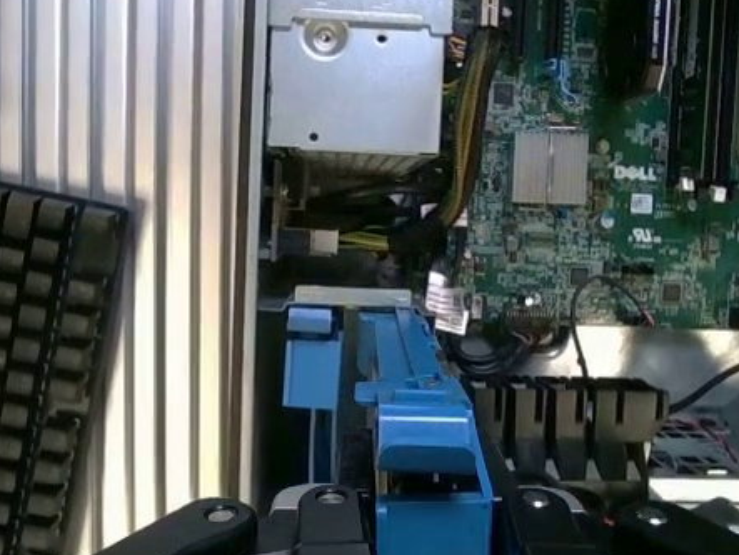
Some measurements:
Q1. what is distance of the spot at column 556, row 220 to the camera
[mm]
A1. 394 mm.

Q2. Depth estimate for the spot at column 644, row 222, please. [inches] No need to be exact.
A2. 16 in.

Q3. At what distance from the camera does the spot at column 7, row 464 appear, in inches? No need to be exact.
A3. 15 in.

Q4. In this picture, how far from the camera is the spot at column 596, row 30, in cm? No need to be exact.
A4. 39 cm.

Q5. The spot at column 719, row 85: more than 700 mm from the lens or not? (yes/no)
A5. No.

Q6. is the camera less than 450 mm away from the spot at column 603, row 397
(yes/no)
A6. Yes.

